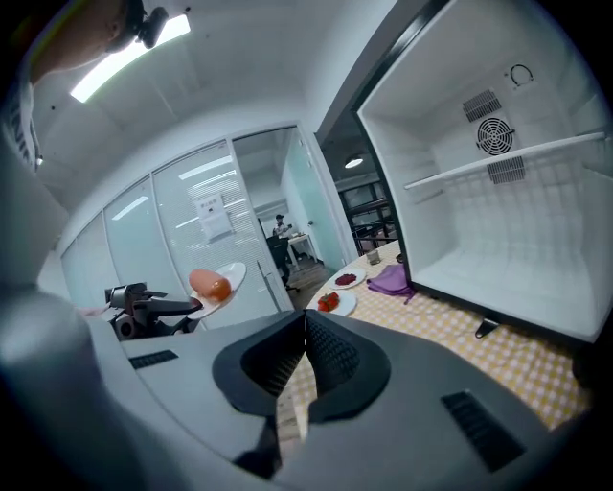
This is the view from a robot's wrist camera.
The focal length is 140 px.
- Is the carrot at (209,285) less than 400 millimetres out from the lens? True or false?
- true
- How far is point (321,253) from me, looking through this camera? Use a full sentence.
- Along the camera's viewing axis, point (321,253) is 253.7 centimetres out.
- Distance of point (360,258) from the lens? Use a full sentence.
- Point (360,258) is at a depth of 68.4 centimetres.
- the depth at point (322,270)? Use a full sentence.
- The camera sees point (322,270) at a depth of 275.4 centimetres.
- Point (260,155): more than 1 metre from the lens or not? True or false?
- true
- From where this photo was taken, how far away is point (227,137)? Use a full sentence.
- Point (227,137) has a depth from the camera of 129.0 centimetres.
